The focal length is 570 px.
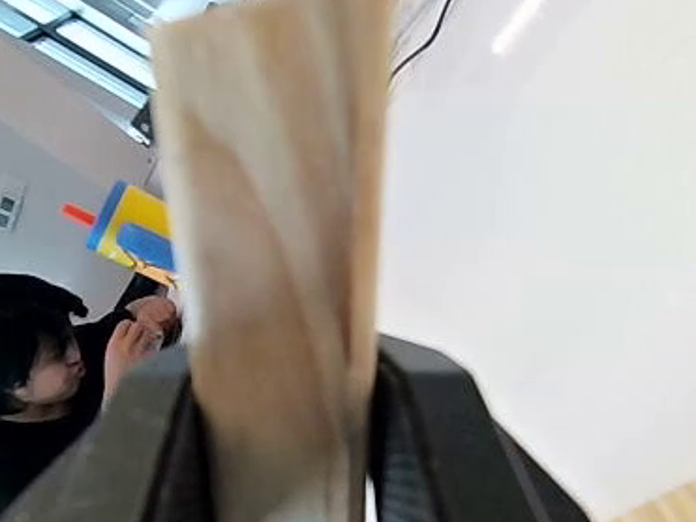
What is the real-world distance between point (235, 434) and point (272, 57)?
4.6 centimetres

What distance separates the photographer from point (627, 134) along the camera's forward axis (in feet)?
0.97

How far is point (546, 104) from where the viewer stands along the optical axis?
1.208ft

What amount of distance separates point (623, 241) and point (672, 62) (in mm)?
93

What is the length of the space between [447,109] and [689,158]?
24.8cm

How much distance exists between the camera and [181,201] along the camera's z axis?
67mm

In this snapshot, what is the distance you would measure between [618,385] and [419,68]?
431mm

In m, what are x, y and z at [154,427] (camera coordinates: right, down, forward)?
(-0.023, 0.020, 0.065)

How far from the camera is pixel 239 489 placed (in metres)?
0.07

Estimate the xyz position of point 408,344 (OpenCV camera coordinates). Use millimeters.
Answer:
(9, 13, 87)

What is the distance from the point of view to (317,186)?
0.07 m

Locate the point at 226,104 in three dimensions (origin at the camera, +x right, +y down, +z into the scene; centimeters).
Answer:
(-1.4, -1.7, 6.5)

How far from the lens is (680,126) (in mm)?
270

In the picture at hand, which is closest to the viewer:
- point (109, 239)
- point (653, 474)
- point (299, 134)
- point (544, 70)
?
point (299, 134)

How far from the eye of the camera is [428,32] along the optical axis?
61.6cm

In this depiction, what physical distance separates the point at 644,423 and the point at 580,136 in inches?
6.57

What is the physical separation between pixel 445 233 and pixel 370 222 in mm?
327

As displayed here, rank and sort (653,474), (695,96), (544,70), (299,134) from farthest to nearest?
(544,70) → (695,96) → (653,474) → (299,134)

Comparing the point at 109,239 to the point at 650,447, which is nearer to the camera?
the point at 650,447

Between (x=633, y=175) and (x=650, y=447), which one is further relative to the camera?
(x=633, y=175)

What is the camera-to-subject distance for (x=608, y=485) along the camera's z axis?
206mm

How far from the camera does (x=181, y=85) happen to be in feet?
0.21
